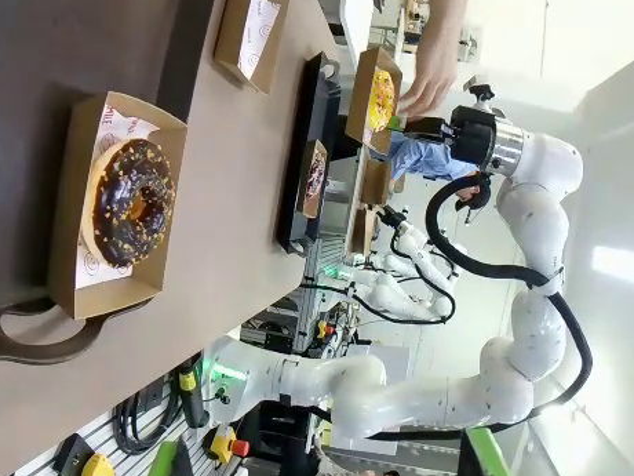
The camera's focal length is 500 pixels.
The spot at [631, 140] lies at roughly 305.4 cm from the camera.
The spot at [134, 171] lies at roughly 33.9 cm from the camera.
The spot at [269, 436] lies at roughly 329.0 cm from the camera.
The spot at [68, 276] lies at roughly 28.6 cm from the camera.
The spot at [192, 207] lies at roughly 54.2 cm from the camera.
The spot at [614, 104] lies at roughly 341.1 cm from the camera.
